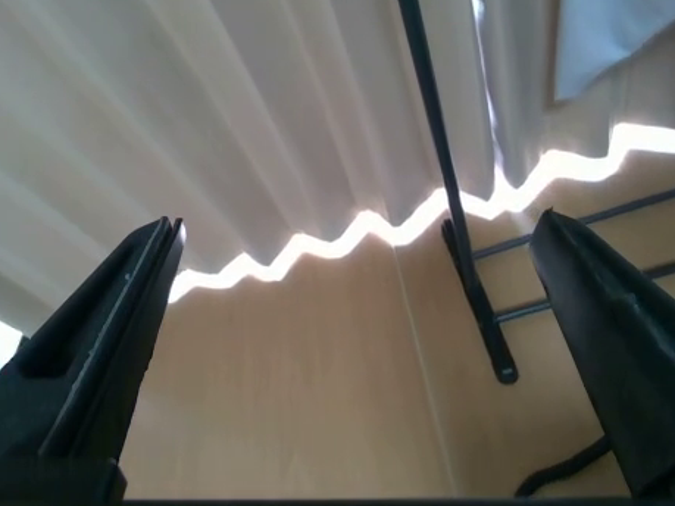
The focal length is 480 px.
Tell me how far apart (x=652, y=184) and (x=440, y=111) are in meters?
0.657

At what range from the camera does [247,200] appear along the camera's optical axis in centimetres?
115.0

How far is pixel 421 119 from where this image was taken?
1051 mm

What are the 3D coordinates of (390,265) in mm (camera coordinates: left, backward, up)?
(-126, -1183, -29)

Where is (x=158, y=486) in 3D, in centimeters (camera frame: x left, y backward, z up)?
(40.3, -107.4, -52.2)

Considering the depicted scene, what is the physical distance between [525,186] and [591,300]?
43.44 inches

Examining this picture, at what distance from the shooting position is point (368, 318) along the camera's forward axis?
112.5cm

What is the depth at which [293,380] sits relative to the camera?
1106 mm

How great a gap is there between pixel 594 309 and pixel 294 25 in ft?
2.739

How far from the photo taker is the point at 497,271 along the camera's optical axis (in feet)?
3.526

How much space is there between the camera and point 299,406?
1065mm

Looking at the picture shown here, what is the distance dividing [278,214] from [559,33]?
71.1 cm

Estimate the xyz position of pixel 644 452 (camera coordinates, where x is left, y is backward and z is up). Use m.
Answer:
(-0.069, -0.112, -0.045)

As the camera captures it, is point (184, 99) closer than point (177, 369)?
Yes

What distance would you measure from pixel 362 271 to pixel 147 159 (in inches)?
21.78

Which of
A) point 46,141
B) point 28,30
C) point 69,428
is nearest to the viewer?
point 69,428

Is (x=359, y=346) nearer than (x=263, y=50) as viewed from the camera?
No

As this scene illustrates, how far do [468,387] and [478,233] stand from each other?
0.368m

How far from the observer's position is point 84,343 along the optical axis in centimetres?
10.7

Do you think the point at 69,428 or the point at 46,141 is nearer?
the point at 69,428

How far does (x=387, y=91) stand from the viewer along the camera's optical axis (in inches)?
37.95

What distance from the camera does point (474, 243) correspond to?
113.4 centimetres

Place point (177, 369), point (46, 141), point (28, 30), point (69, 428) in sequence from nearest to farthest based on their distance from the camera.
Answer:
point (69, 428) → point (28, 30) → point (46, 141) → point (177, 369)
